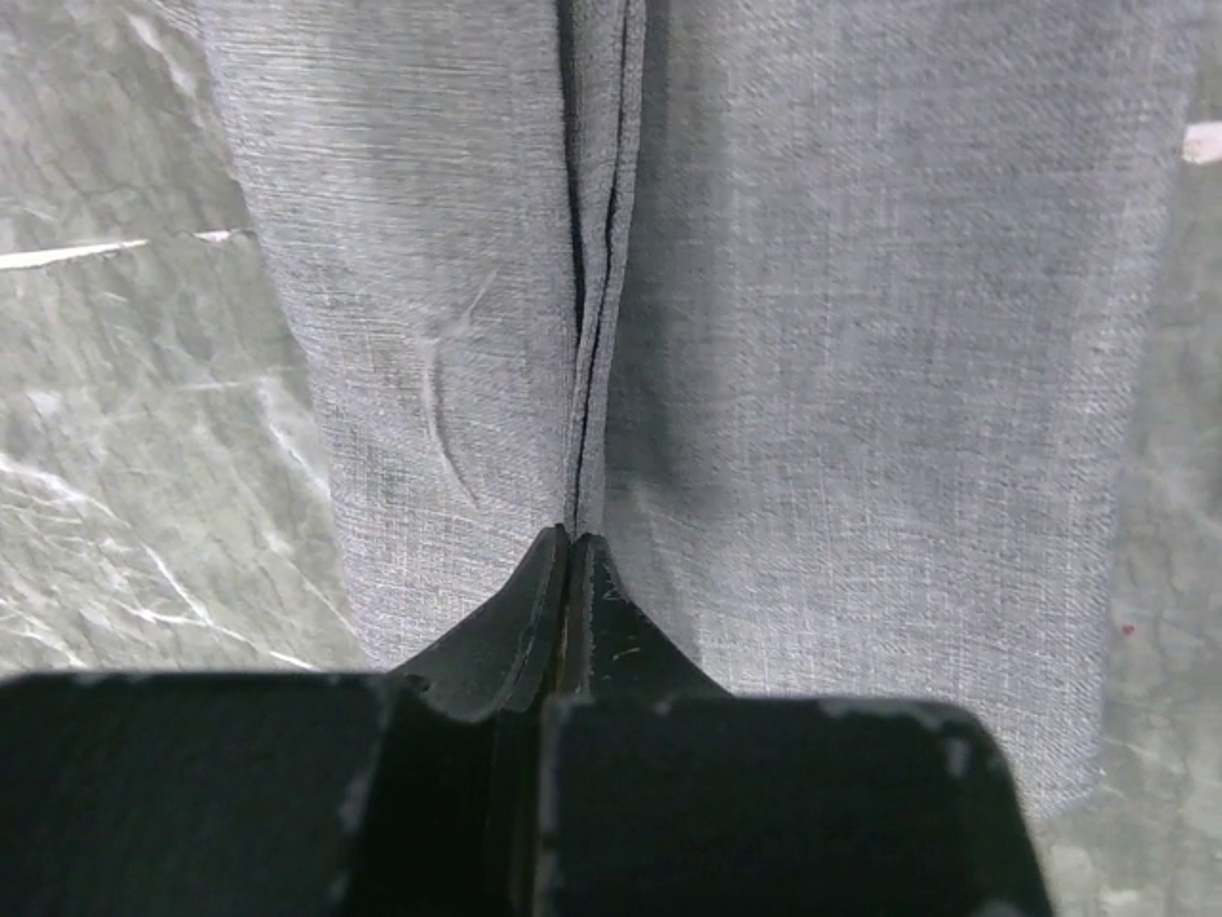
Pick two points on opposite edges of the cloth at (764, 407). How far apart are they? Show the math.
Physical span: about 16.2 cm
Endpoints: (316, 407), (1129, 407)
Apparent span = 1129 - 316 = 813 px
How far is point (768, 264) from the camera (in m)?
0.138
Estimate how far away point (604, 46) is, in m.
0.127
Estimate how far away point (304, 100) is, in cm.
13.9
